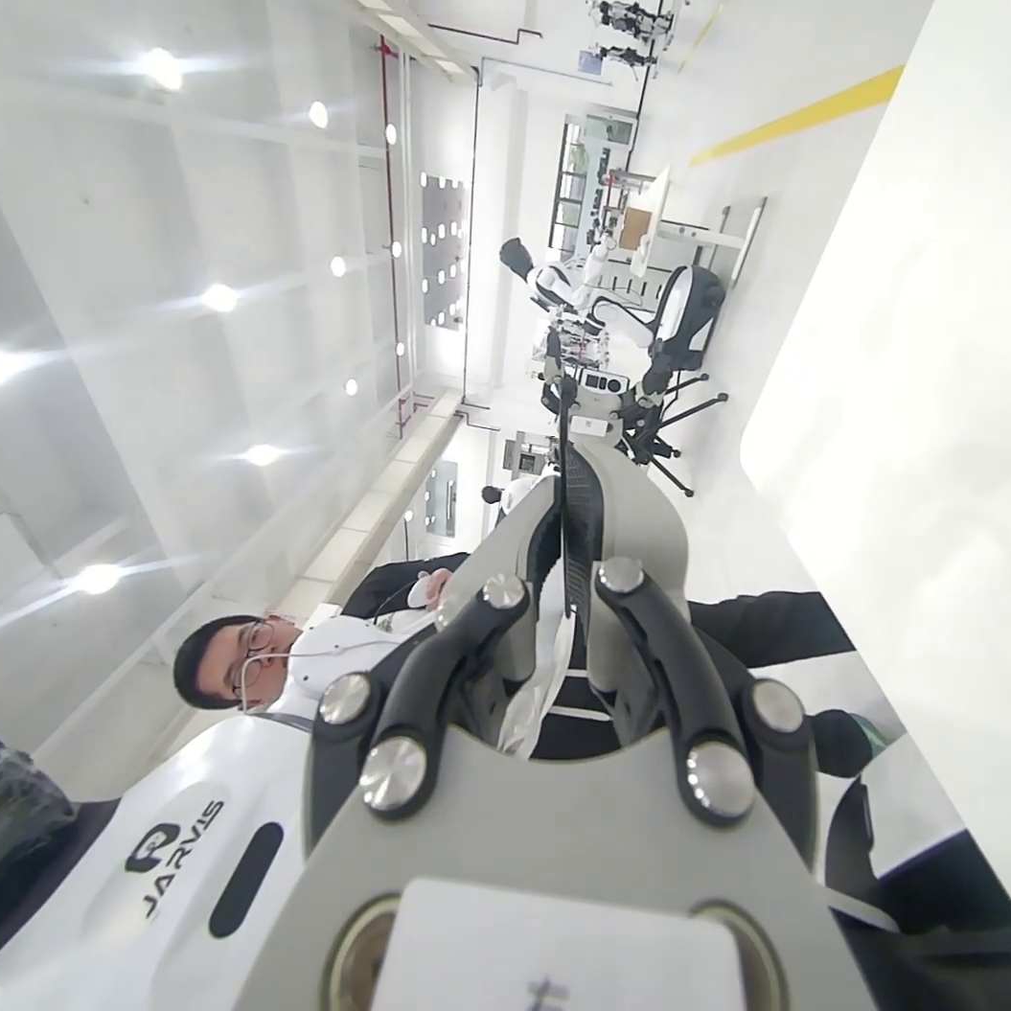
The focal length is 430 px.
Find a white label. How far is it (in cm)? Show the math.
Position in the image: (467, 946)
Opposite edges: (389, 944), (734, 944)
Size in the image = 734 - 389 = 345 px
True size ~ 3.6 cm
Distance from the camera = focal length * true size / size in the image = 430 * 3.6 / 345 = 4.5 cm
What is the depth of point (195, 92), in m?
3.354
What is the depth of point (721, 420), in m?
2.491
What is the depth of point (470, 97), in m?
5.725
